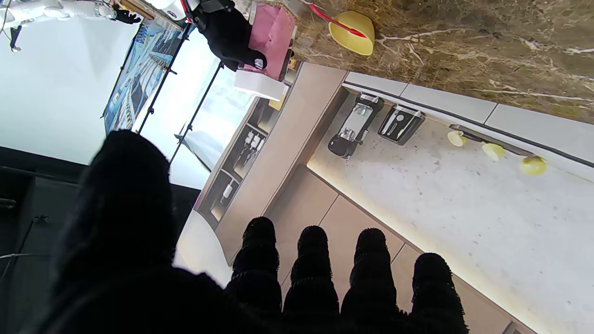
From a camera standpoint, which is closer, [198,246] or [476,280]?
[476,280]

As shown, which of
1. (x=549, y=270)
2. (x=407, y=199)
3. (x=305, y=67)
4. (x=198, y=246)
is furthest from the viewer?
(x=198, y=246)

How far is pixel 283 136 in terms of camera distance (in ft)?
3.44

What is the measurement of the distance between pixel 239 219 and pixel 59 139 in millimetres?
3658

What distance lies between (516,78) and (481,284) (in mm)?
398

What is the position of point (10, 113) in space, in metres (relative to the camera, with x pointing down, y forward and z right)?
(-0.652, 2.841, -3.331)

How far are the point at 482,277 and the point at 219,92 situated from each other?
2844mm

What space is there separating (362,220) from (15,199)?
4.22 meters

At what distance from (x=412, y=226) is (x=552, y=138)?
33.7 centimetres

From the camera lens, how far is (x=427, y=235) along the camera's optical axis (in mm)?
604

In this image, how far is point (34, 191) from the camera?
312.3 centimetres

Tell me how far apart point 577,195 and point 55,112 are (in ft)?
14.35

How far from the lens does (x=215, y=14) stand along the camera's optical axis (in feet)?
1.14

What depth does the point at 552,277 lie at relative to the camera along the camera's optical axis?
0.46 m

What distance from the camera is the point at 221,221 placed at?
3.861 feet

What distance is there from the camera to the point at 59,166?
3521 mm

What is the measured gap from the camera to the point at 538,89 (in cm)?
39.8

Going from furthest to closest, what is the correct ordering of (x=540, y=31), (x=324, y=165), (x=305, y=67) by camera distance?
(x=305, y=67) > (x=324, y=165) > (x=540, y=31)

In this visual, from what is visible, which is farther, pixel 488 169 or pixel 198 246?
pixel 198 246

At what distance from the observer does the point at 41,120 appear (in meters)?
3.02

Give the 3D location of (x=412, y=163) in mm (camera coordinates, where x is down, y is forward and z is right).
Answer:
(-18, 679, 300)

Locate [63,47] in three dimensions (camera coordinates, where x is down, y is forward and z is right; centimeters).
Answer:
(-128.7, 260.1, -247.6)
